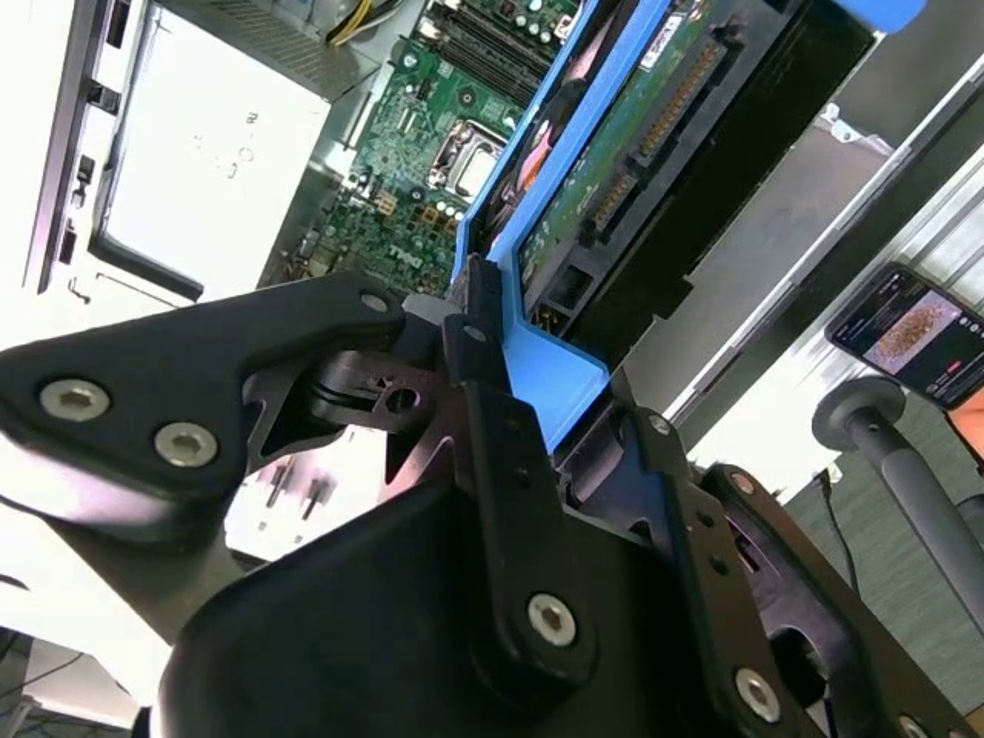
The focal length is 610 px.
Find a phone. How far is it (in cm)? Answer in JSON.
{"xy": [900, 326], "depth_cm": 49.3}
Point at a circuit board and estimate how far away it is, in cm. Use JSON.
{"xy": [438, 129], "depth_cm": 40.9}
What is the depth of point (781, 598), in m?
0.10
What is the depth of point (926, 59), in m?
0.29
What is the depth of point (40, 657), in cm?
192.2
